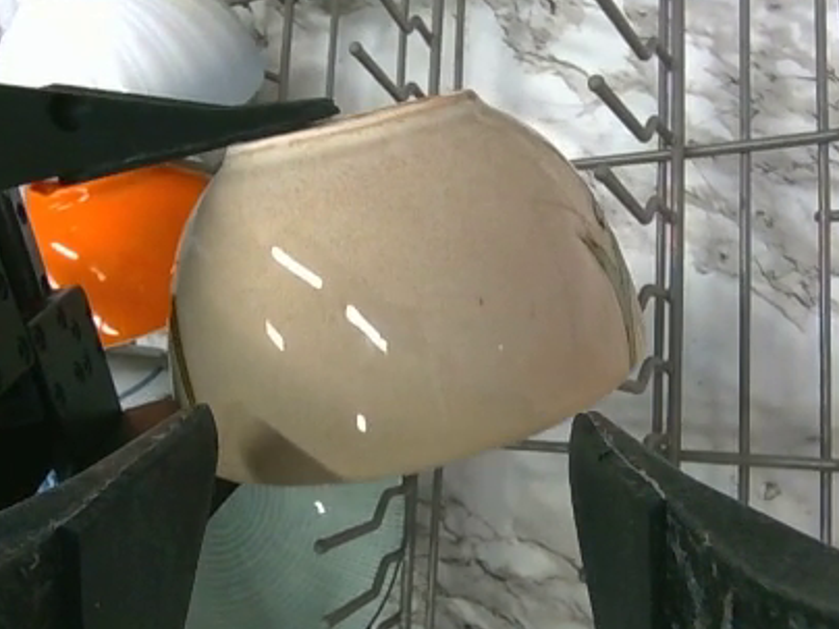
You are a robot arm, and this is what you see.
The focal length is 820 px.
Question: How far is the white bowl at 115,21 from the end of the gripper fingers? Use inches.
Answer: 9.6

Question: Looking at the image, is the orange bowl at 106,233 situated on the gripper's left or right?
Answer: left

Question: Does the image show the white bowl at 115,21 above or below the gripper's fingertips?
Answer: above

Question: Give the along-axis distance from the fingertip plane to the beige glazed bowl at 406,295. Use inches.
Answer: 0.8

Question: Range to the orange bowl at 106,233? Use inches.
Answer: 12.8

